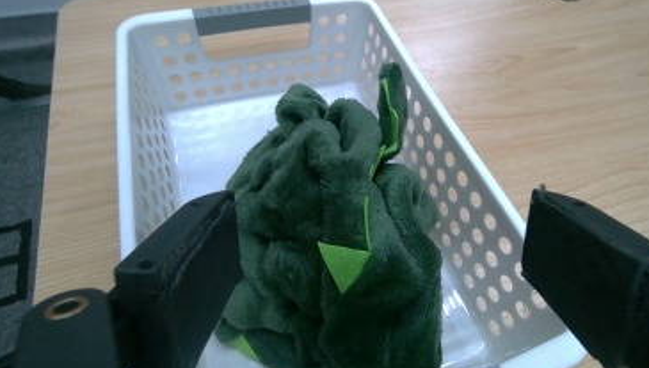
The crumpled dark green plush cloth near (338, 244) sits 13.7 centimetres from the camera.
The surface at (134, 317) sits 6.6 centimetres from the camera.
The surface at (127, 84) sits 21.7 centimetres from the camera.
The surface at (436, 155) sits 22.7 centimetres from the camera.
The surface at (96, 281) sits 22.9 centimetres from the camera.
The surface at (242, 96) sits 31.2 centimetres from the camera.
